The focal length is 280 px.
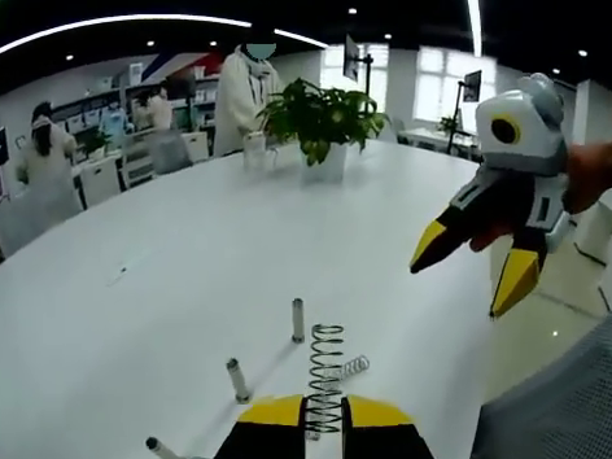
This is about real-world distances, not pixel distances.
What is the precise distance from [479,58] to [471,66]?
0.256 metres

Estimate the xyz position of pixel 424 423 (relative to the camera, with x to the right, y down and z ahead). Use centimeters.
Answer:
(11.1, 18.1, 19.3)

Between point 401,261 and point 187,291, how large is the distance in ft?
1.165

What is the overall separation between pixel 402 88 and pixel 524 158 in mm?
5711

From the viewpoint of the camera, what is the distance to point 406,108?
192.01 inches

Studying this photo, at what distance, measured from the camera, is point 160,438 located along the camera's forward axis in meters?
0.177

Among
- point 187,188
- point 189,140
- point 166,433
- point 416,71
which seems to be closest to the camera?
point 166,433

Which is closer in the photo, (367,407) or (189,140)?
(367,407)

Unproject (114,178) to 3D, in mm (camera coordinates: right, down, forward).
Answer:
(-1968, -605, 2302)

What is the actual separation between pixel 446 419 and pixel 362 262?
288mm

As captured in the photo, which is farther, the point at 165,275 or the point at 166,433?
the point at 165,275

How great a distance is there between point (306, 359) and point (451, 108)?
5534 mm

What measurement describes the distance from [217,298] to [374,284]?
232 millimetres

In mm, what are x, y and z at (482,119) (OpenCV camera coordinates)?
(141, -97, 179)

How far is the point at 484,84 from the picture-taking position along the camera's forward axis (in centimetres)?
382.2

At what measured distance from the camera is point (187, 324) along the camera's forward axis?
1.047ft

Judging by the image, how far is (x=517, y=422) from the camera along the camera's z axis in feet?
0.481

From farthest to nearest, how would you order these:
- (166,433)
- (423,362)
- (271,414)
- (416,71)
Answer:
(416,71) > (423,362) > (166,433) > (271,414)

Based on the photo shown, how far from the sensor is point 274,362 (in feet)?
0.888

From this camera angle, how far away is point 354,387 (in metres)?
0.240

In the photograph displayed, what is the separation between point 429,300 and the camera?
359 mm

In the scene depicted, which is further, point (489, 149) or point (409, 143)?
point (409, 143)

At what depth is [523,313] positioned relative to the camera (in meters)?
1.360
